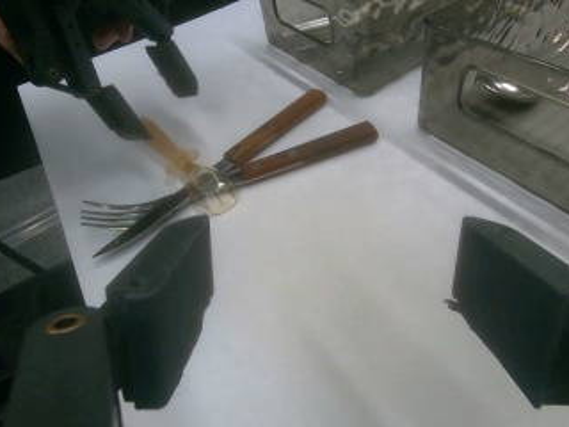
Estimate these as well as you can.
Q: Now determine: point (390, 330) or point (496, 128), which is farther from the camera?
A: Point (496, 128).
Q: Camera distance of point (283, 32)?
A: Approx. 355 millimetres.
Q: i need the depth for point (328, 152)
A: Approx. 265 millimetres.
Q: Check if point (534, 88) is closer to camera than point (70, 57). Answer yes or no.
A: Yes.
Q: what is distance of point (18, 114) to the camera
A: Approx. 1052 millimetres.
Q: What distance separates point (283, 32) from point (18, 114)?
A: Approx. 999 millimetres.
Q: Estimate the distance that separates point (70, 57) and point (390, 330).
A: Approx. 230 millimetres.
